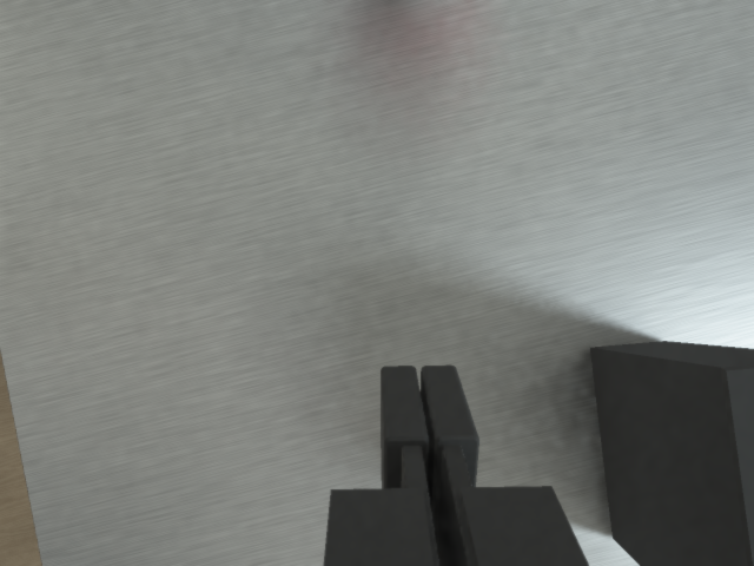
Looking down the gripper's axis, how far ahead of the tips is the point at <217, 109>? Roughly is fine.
Looks like 0.14 m.
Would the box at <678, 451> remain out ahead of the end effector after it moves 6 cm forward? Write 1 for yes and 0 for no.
0
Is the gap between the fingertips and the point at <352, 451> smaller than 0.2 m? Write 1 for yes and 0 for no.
1
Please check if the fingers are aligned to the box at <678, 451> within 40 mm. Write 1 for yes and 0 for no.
0
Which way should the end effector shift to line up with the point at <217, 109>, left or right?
Left for the point at <217, 109>.
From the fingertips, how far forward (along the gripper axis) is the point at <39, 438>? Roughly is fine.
About 0.08 m along the axis.
